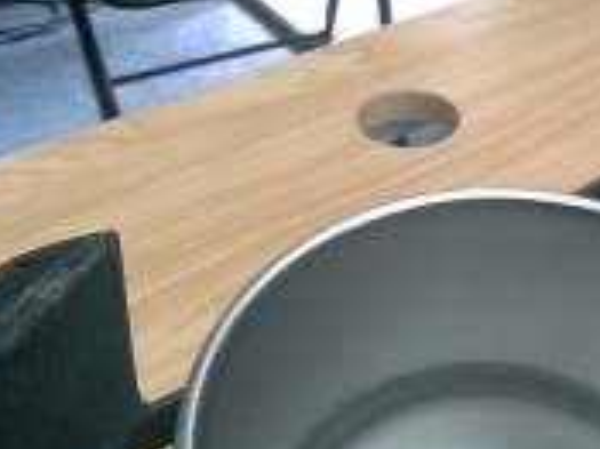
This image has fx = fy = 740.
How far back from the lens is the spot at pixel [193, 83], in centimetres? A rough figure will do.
152 centimetres
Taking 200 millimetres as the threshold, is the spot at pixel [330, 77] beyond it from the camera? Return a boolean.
True
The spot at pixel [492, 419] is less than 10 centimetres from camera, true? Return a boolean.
False
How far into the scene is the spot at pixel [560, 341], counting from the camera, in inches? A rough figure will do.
5 inches
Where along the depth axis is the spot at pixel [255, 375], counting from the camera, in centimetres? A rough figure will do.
10 centimetres
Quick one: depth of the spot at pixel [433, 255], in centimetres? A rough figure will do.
11 centimetres
